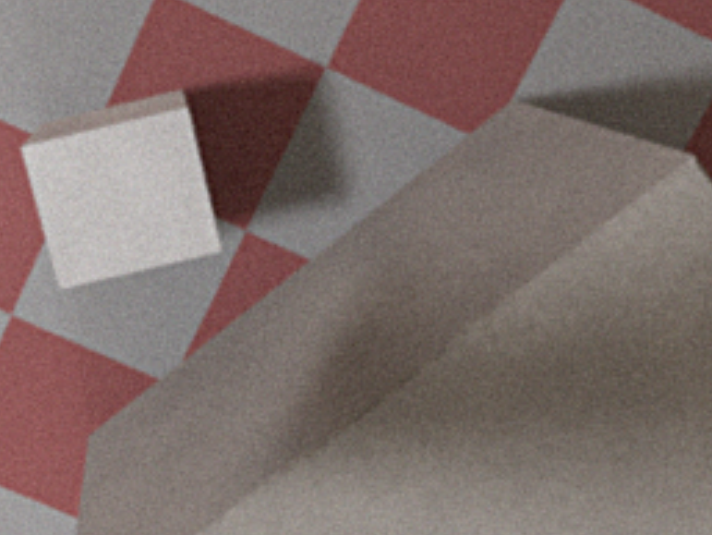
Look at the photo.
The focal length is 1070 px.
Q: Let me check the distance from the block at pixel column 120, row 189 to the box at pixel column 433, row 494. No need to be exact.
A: 8 cm.
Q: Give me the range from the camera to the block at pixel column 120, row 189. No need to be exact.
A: 21 cm.
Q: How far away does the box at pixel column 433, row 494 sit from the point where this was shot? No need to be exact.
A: 19 cm.
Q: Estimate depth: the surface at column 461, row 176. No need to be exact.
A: 24 cm.
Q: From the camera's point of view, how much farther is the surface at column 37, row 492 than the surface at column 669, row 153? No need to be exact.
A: 8 cm.
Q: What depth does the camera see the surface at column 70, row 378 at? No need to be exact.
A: 26 cm.
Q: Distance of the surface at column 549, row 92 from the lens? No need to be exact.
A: 26 cm.
